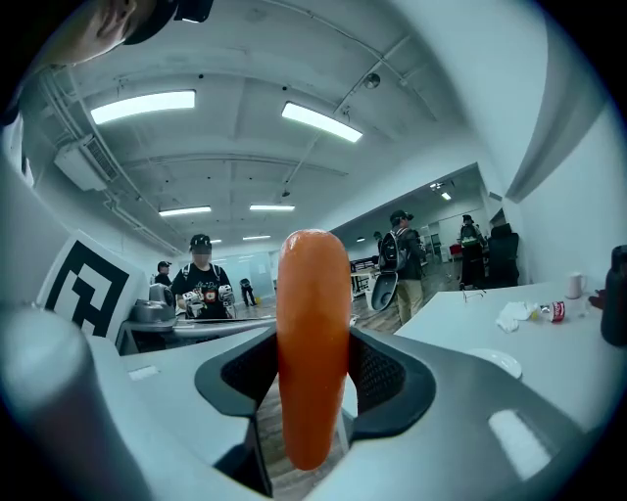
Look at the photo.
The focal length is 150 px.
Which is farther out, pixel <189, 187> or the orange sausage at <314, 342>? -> pixel <189, 187>
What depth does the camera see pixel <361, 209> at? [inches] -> 129.4in
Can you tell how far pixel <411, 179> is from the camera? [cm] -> 225.8cm
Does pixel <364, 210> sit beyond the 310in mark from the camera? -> no
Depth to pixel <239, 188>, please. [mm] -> 3383mm
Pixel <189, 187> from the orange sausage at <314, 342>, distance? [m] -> 4.198m
